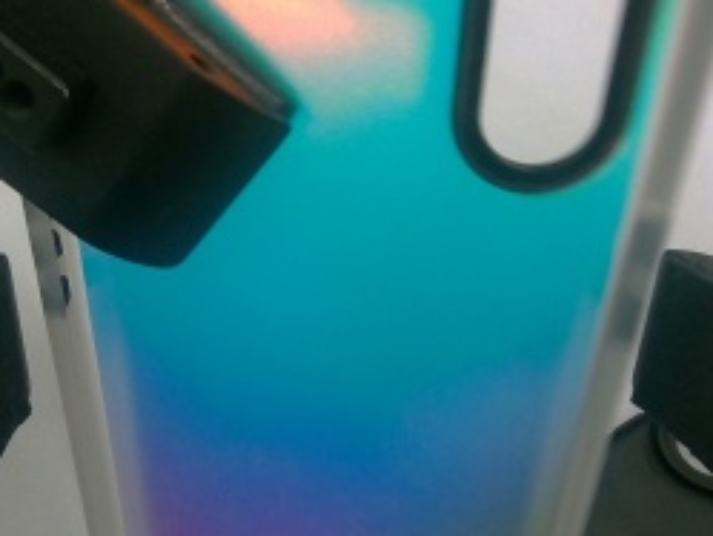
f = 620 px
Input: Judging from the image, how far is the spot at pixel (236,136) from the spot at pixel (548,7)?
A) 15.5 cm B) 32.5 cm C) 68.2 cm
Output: B
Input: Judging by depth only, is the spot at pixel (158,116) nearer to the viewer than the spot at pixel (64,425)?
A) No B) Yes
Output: B
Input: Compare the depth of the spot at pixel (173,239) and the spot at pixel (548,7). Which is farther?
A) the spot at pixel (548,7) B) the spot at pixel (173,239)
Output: A
